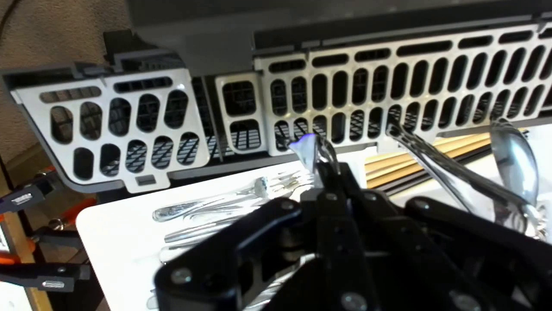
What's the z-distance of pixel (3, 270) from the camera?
Looks like 31.6 cm.
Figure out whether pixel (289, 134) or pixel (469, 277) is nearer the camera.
Pretty sure it's pixel (469, 277).
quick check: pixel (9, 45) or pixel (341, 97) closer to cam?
The nearer one is pixel (341, 97).
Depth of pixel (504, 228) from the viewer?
The camera is 10.6 cm from pixel (504, 228).
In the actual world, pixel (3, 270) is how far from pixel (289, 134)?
approx 33.2 cm
